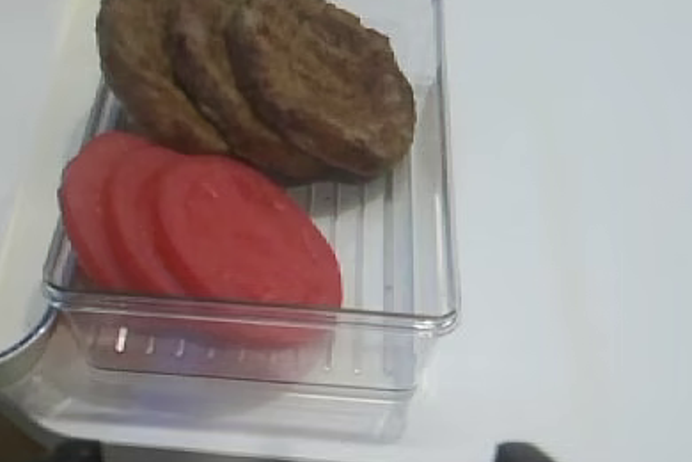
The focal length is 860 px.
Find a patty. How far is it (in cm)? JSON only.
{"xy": [320, 73], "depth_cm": 35.2}
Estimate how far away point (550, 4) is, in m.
0.455
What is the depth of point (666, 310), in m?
0.341
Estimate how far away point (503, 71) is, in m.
0.422
